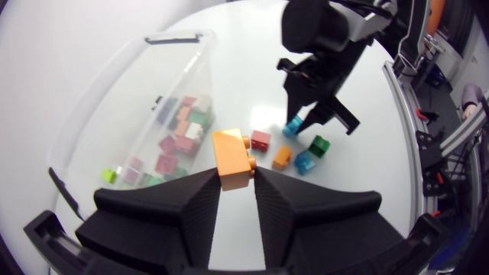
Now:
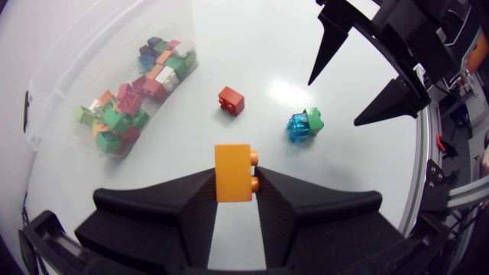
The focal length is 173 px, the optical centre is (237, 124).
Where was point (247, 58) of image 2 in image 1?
[254, 100]
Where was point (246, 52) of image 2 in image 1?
[251, 95]
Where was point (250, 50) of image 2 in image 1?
[254, 92]
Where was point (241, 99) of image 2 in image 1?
[269, 138]
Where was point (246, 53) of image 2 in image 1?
[252, 96]
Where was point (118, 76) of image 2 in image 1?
[168, 141]
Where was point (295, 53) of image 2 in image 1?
hidden
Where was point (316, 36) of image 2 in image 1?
hidden
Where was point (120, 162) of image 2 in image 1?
hidden
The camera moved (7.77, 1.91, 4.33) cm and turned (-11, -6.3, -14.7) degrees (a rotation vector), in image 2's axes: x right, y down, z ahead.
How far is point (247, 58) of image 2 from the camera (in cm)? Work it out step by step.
In image 1: (254, 100)
Lens distortion: small
Corrected for the turn = (254, 100) rotated by (11, 6.3, 14.7) degrees = (285, 72)
Disparity in x = 285 - 247 = 38 px
Pixels from centre = 285 - 237 = 48 px
Depth = (focal length × move right - pixels from centre × move ahead) / disparity = (173 × 7.77 - 48 × 4.33) / 38 = (1344.21 - 207.84) / 38 = 1136.37 / 38 = 29.9 cm
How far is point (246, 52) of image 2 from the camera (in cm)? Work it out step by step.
In image 1: (251, 95)
Lens distortion: too large to triangulate
Depth ≈ 31.0 cm
